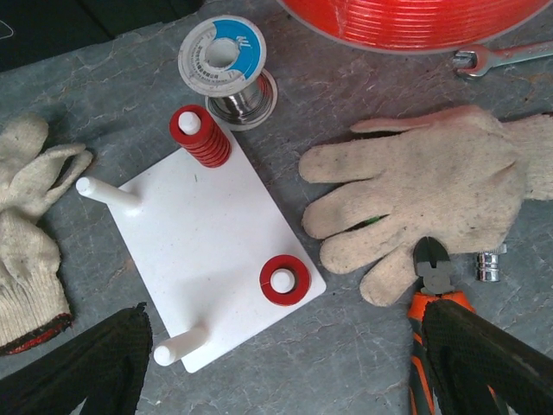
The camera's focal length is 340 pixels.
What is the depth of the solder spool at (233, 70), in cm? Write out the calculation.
Real span ≈ 8.6 cm
Edge pixels: (197, 26), (269, 114)
Span in the image = √((269 - 197)² + (114 - 26)²) = 114 px
Distance = focal length × real span / span in the image = 340 × 8.6 / 114 = 25.6 cm
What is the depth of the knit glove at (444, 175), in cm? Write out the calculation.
Real span ≈ 15.4 cm
Edge pixels: (325, 240), (516, 137)
Span in the image = √((516 - 325)² + (240 - 137)²) = 217 px
Distance = focal length × real span / span in the image = 340 × 15.4 / 217 = 24.1 cm
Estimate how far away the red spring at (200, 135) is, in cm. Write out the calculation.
Real span ≈ 2.6 cm
Edge pixels: (187, 149), (215, 122)
Span in the image = √((215 - 187)² + (149 - 122)²) = 39 px
Distance = focal length × real span / span in the image = 340 × 2.6 / 39 = 22.7 cm
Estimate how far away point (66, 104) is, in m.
0.319
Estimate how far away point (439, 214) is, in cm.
22.8
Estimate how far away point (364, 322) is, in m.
0.246
